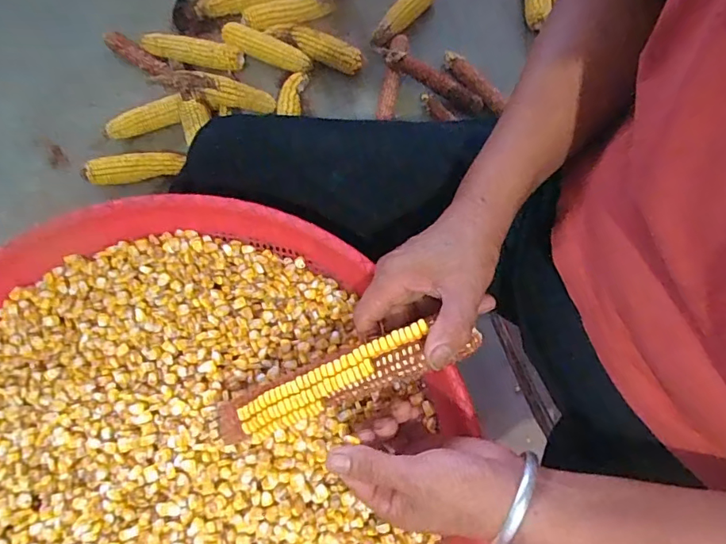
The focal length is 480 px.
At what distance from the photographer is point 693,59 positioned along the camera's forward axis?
218 mm

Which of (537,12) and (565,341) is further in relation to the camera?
(537,12)

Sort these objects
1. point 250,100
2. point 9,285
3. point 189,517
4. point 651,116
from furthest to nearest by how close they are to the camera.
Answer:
point 250,100
point 9,285
point 189,517
point 651,116

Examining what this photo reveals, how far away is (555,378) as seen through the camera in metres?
0.394

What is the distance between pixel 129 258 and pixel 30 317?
0.306 ft

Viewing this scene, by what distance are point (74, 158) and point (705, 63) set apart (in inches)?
38.77

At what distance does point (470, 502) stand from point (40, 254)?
1.252 feet

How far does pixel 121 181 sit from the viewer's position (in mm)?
865

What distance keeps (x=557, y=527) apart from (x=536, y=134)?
0.831 ft

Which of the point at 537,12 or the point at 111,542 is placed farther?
the point at 537,12

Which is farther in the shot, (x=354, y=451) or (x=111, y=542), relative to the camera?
(x=111, y=542)

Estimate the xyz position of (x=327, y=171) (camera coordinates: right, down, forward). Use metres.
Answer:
(-0.034, -0.095, 0.451)

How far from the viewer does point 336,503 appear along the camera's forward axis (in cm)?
37.4

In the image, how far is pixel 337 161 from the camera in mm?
452

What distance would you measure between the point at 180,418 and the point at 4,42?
128.9 centimetres

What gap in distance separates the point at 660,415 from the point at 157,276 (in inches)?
15.59

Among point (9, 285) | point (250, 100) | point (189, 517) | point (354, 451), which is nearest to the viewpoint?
point (354, 451)

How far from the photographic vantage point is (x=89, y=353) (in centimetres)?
40.7

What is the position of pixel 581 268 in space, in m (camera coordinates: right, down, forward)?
(0.150, -0.003, 0.329)

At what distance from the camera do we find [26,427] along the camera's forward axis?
0.394 metres

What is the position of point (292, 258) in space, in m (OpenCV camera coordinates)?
(-0.063, -0.012, 0.425)

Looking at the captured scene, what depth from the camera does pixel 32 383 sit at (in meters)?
0.401

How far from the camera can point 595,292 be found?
323 millimetres
